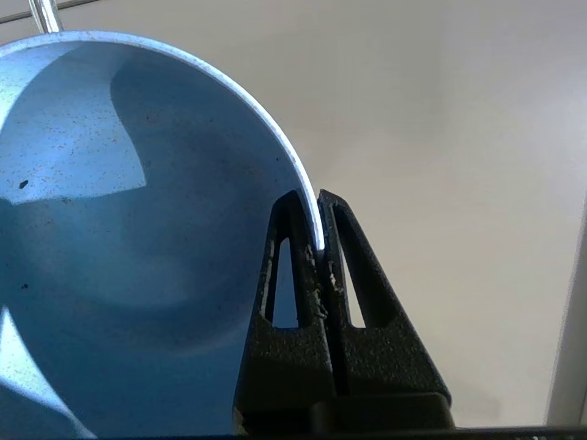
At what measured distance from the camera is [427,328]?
24.2 cm

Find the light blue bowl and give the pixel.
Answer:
(75, 244)

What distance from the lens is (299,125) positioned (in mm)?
217

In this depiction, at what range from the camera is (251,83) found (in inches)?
8.47

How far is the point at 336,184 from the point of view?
8.92 inches
